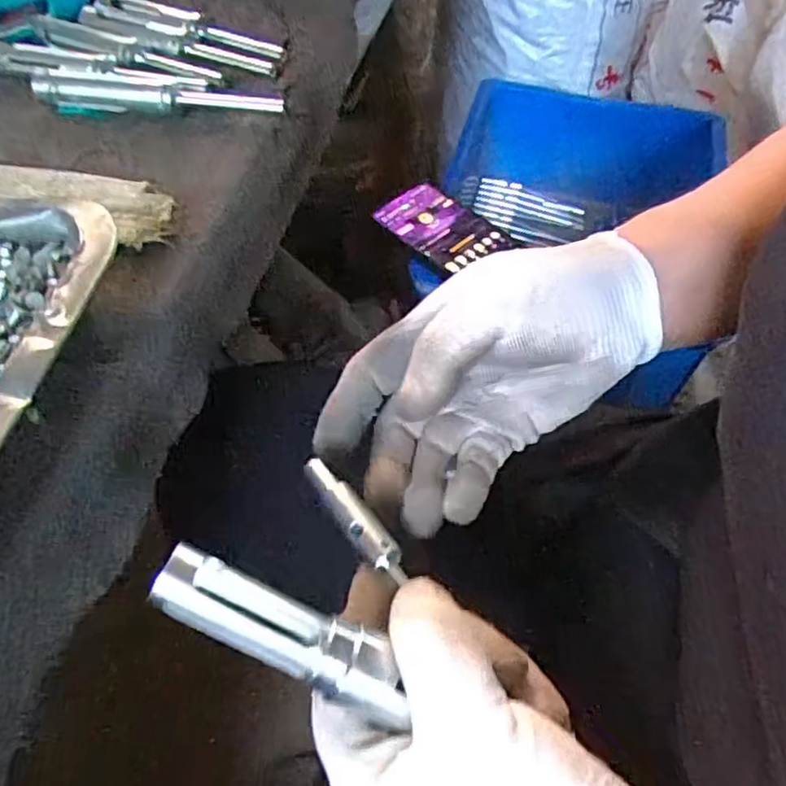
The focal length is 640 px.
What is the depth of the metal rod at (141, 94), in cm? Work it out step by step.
Edges: (31, 91), (284, 109)
Physical span ≈ 13.2 cm
Span in pixels = √((284 − 31)² + (109 − 91)²) = 254 px
Distance = focal length × physical span / span in pixels = 640 × 13.2 / 254 = 33.3 cm
